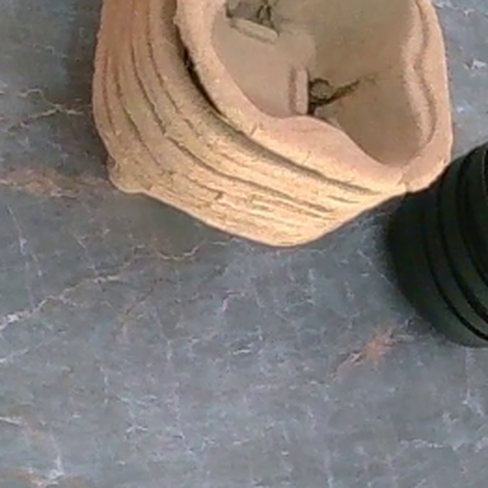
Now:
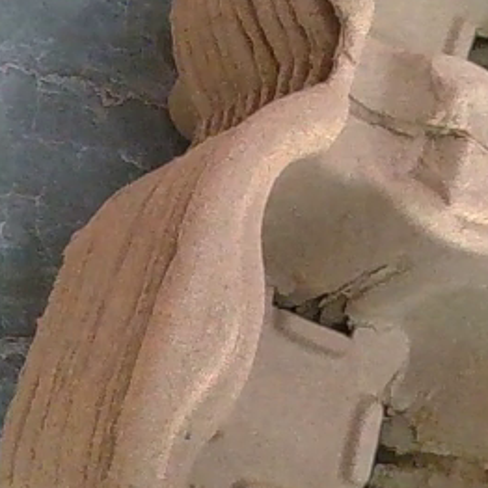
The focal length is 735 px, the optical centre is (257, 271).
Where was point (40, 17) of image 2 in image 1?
out of view
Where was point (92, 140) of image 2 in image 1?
out of view
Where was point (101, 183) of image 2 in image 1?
out of view
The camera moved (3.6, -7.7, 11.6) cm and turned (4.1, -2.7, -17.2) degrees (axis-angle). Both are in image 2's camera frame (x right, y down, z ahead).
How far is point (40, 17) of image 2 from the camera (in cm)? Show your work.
Match in image 1: out of view, so can't triangulate
Depth ≈ 19.6 cm
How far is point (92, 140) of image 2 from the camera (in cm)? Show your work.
Match in image 1: out of view, so can't triangulate
Depth ≈ 20.0 cm
